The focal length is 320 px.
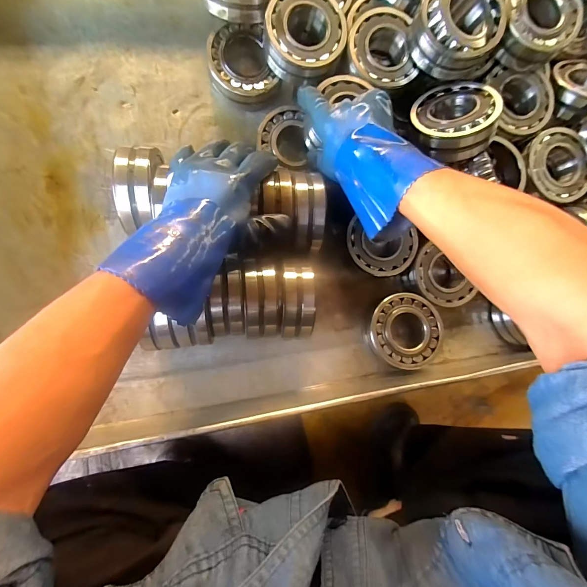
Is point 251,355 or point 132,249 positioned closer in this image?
point 132,249

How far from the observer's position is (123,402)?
0.459 m

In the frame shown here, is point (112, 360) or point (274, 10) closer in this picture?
point (112, 360)

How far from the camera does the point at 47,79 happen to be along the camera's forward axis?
47.0cm

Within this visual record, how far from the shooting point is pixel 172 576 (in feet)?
0.644

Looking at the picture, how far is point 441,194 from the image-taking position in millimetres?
295

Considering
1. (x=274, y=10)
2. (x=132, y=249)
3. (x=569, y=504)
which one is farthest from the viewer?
(x=274, y=10)

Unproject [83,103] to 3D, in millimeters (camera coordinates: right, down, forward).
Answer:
(-316, -284, 475)

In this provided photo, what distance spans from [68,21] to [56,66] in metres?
0.069

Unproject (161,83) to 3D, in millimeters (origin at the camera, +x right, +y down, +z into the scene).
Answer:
(-206, -326, 495)

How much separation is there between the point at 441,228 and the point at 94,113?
51.9 cm

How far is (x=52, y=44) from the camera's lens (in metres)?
0.477

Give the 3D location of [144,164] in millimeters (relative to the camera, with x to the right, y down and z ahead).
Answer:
(-177, -151, 373)

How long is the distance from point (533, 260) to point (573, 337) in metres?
0.057

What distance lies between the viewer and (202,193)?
1.078 feet

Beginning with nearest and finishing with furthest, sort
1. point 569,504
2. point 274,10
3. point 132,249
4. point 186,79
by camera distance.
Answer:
1. point 569,504
2. point 132,249
3. point 274,10
4. point 186,79

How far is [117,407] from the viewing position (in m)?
0.459

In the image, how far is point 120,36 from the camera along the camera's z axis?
0.484 meters

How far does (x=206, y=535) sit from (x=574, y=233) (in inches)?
13.02

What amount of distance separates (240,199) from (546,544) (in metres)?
0.362

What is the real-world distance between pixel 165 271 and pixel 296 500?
227 millimetres

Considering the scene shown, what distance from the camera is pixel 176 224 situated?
0.303 m

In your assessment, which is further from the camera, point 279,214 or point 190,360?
point 190,360
